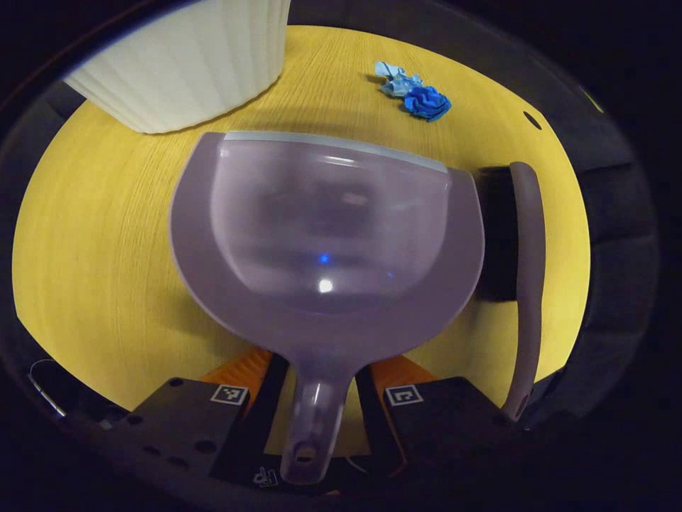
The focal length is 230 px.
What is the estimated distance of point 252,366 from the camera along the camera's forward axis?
95mm

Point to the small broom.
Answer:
(519, 263)

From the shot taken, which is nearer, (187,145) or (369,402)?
(369,402)

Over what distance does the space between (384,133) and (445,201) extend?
0.281 feet

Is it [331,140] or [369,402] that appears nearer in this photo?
[369,402]

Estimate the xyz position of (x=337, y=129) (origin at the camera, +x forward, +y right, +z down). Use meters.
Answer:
(0.163, 0.000, -0.120)

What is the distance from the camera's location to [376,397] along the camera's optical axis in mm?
76

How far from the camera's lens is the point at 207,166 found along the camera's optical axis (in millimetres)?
126

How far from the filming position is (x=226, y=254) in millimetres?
130

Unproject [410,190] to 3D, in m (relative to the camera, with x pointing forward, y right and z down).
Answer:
(0.157, 0.052, -0.054)

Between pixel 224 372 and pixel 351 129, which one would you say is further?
pixel 351 129

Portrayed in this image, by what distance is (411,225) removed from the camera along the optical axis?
0.16 m

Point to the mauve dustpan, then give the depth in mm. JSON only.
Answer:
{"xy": [325, 234], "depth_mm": 145}

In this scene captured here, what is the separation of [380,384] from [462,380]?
0.04m

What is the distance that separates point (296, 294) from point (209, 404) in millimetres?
90

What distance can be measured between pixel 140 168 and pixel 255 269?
5.84 inches

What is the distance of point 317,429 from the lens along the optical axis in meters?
0.08

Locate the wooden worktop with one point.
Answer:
(97,234)

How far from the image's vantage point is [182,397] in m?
0.05

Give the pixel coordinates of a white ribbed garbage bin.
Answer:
(182, 64)

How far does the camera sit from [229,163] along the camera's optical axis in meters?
0.13
